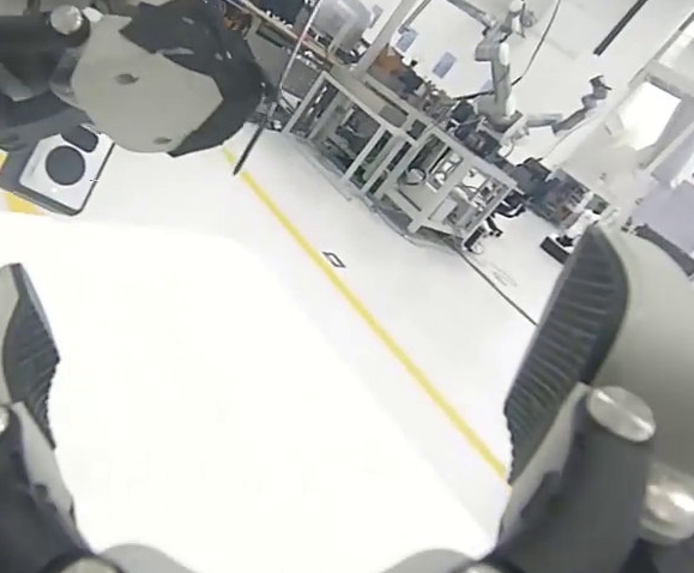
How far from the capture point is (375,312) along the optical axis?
2.706m

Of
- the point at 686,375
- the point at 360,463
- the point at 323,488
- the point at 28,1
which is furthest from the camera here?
the point at 360,463

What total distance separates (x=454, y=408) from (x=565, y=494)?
247.2 cm

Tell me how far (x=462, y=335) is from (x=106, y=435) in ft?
9.971

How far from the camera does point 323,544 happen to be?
1.446ft

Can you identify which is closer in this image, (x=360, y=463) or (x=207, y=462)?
(x=207, y=462)

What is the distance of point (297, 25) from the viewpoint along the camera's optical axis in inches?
165.78

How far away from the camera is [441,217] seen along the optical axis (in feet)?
14.657

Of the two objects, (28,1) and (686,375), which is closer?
(686,375)

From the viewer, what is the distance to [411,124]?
13.896ft

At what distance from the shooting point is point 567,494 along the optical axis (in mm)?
70

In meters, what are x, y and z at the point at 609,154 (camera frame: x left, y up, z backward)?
(-2.898, 1.534, -6.204)

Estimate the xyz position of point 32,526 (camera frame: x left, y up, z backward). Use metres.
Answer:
(0.040, -0.030, -0.066)

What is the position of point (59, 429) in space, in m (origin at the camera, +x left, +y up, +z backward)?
(0.197, -0.096, -0.355)

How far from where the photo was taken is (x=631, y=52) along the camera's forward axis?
19.043ft

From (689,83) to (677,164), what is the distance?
0.864 metres

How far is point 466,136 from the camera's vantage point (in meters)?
4.266

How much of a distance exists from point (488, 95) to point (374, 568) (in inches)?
160.07

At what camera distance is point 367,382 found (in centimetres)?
213.7

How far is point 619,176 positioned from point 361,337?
5.069 m

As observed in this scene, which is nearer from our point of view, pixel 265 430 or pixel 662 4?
pixel 265 430

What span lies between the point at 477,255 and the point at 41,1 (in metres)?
5.062

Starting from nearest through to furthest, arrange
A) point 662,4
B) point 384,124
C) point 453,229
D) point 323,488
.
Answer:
point 323,488, point 384,124, point 453,229, point 662,4
